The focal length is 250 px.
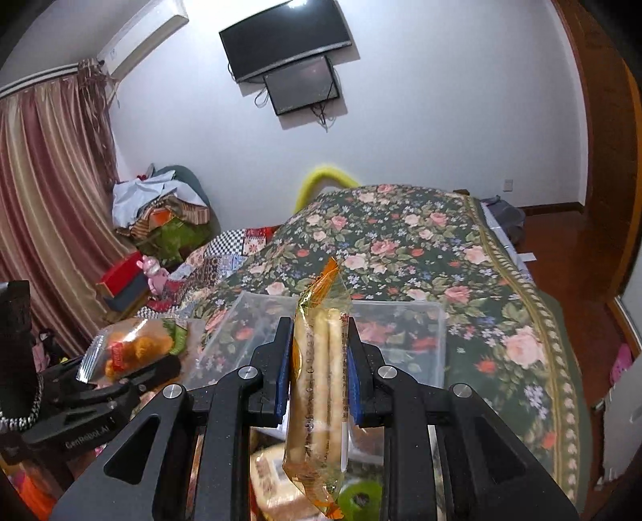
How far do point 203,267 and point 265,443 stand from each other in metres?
1.004

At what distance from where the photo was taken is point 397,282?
17.38 inches

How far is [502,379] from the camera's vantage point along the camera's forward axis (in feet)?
0.601

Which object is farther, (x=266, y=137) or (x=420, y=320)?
(x=266, y=137)

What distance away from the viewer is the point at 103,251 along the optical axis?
131.0 centimetres

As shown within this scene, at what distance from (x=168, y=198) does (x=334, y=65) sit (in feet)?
4.361

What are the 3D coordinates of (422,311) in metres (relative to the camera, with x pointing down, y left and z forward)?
(0.046, -0.108, 0.229)

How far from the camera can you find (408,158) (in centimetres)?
133.3

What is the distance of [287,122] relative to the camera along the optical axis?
4.354 ft

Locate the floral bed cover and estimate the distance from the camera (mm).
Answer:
(462, 261), 430 mm

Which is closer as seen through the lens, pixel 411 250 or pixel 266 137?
pixel 411 250

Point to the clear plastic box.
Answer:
(401, 317)

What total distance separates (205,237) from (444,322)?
69.10 inches

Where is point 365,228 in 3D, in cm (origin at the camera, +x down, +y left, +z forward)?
(-9.4, -12.7, 60.7)

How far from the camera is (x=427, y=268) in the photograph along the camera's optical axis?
1.461ft

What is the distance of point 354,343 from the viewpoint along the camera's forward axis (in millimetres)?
96

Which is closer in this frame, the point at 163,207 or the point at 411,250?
the point at 411,250

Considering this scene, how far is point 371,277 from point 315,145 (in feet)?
3.915

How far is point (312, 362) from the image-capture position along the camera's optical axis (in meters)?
0.099
